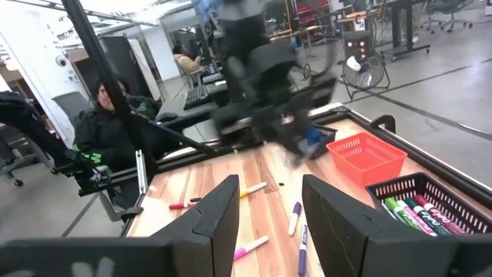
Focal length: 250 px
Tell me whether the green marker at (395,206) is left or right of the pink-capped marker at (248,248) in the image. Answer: right
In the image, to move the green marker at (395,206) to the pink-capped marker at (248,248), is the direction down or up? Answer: down
